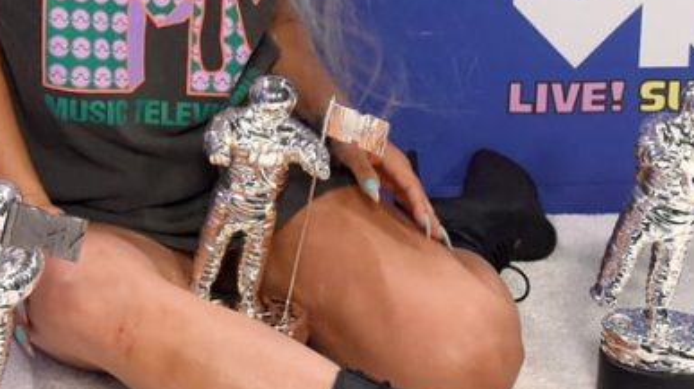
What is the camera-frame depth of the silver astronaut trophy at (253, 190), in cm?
160.6
